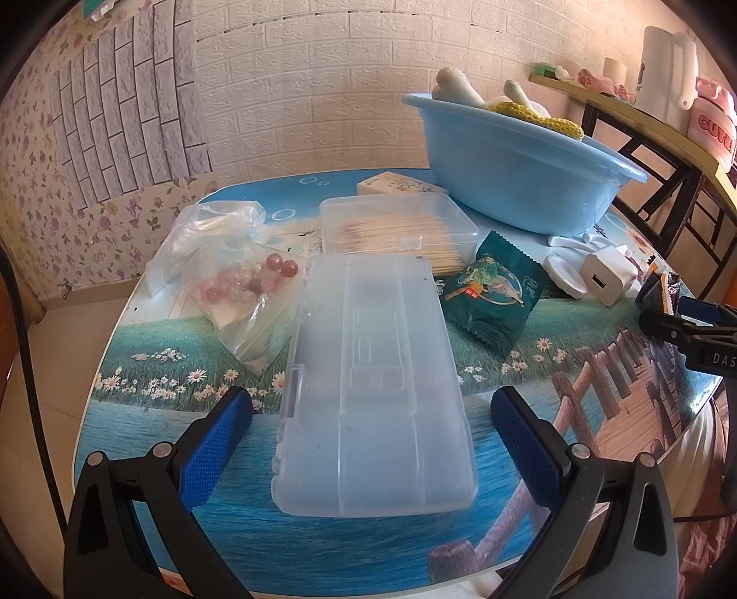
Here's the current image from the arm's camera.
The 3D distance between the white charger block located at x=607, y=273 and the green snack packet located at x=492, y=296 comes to 103 mm.
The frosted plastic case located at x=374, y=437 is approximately 57 mm in width.
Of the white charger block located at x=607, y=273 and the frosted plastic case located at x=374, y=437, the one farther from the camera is the white charger block.
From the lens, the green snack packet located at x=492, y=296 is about 142 mm away.
